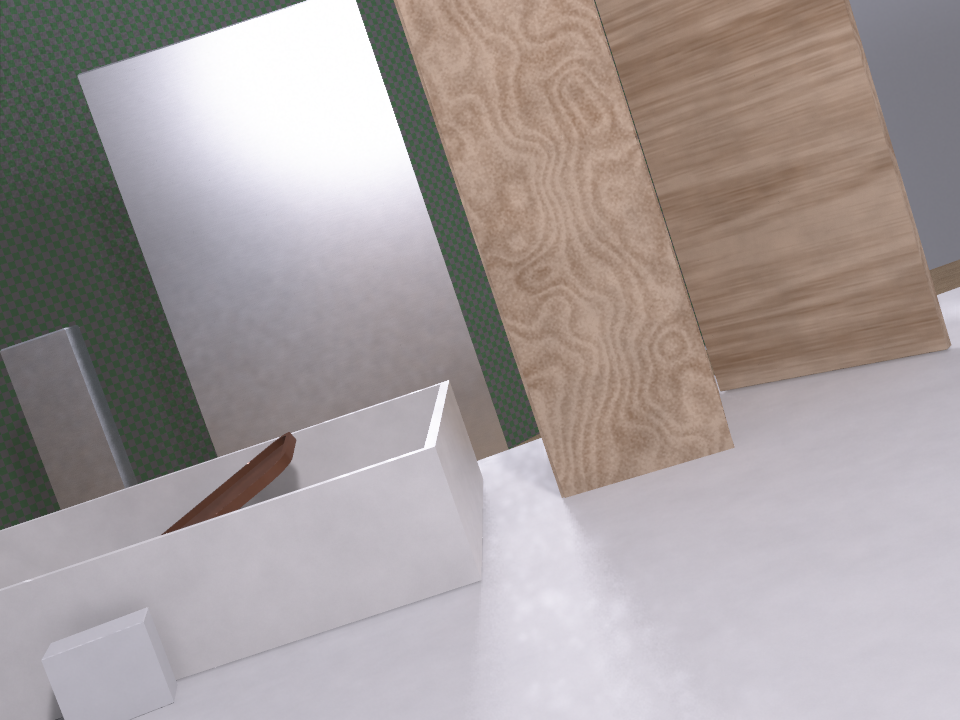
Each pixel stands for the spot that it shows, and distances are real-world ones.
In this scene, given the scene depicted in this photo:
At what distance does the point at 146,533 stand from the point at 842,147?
87.3 centimetres

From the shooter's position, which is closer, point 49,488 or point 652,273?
point 652,273

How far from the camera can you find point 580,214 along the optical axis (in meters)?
1.238

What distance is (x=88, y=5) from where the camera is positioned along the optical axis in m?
4.392

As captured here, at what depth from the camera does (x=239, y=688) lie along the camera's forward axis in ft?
3.387

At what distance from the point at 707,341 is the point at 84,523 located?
0.743m

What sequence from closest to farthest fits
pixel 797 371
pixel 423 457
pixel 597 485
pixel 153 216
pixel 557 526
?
pixel 423 457 → pixel 557 526 → pixel 597 485 → pixel 797 371 → pixel 153 216

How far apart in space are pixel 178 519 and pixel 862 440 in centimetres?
77.2

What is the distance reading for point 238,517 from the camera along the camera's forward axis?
1093mm

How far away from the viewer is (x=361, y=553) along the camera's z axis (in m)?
1.096

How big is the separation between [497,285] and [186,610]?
41.7 centimetres

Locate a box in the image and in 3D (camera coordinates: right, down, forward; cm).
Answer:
(111, 670), at (-29.3, 24.7, 104.2)

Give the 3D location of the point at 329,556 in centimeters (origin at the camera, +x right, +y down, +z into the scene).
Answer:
(-12.6, 16.4, 109.6)

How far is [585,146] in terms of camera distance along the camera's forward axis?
1.227 metres

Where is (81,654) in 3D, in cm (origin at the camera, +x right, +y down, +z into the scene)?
(-31.5, 23.3, 103.7)

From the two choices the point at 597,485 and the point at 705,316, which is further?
the point at 705,316

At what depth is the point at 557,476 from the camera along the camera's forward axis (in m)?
1.286

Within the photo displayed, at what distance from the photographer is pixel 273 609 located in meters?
1.102
